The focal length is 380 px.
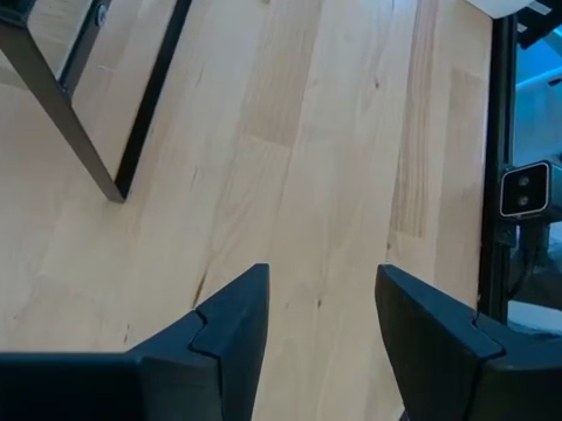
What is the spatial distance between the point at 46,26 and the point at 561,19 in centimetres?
75.5

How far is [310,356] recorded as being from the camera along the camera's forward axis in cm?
27.0

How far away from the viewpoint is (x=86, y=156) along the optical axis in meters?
0.175

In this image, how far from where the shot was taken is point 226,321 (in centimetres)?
7.0

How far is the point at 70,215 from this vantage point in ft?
0.812

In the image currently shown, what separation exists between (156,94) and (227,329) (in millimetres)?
254

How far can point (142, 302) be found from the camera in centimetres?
24.8

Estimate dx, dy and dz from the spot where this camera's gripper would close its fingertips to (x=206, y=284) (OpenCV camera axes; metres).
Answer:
(-0.063, 0.031, 0.153)

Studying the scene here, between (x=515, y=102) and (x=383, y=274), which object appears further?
(x=515, y=102)

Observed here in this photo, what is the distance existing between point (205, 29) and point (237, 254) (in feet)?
0.597

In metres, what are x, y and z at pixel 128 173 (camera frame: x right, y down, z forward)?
(-0.106, -0.025, 0.263)

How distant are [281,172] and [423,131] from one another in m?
0.145

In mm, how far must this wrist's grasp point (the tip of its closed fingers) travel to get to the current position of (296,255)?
176

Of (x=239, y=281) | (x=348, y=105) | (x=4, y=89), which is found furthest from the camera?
(x=348, y=105)

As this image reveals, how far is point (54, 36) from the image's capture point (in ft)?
0.411

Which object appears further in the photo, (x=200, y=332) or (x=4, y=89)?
(x=4, y=89)

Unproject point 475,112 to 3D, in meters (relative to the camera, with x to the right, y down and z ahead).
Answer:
(0.191, -0.096, 0.368)

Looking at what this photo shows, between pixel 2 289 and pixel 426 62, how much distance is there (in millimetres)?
387

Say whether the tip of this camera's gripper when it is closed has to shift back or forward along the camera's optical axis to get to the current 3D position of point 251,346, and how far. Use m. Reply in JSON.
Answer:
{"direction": "back", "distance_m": 0.031}

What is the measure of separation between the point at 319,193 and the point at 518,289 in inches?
7.68

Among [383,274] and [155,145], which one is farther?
[155,145]

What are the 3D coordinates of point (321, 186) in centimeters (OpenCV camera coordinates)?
(3.2, -1.9, 30.3)

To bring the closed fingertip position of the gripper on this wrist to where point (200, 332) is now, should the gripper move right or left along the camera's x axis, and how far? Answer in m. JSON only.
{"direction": "left", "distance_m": 0.026}

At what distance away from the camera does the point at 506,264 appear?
0.330m

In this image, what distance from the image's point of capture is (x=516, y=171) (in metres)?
0.325

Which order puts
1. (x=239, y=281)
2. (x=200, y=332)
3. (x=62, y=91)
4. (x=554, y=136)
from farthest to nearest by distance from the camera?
(x=554, y=136), (x=62, y=91), (x=239, y=281), (x=200, y=332)

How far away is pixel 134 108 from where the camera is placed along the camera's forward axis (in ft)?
0.903
